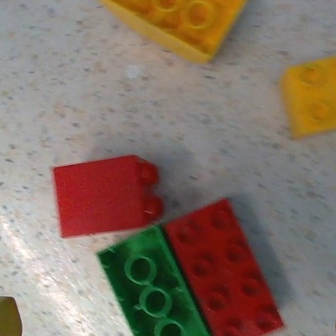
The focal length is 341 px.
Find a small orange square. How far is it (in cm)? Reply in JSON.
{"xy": [327, 93], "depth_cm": 14.8}
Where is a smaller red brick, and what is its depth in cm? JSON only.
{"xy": [106, 194], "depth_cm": 14.6}
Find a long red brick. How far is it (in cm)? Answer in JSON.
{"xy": [223, 271], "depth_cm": 15.2}
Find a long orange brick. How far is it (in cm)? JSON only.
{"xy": [171, 10], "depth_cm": 15.3}
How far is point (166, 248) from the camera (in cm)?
15.1
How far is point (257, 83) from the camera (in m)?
0.171
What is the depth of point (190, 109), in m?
0.174
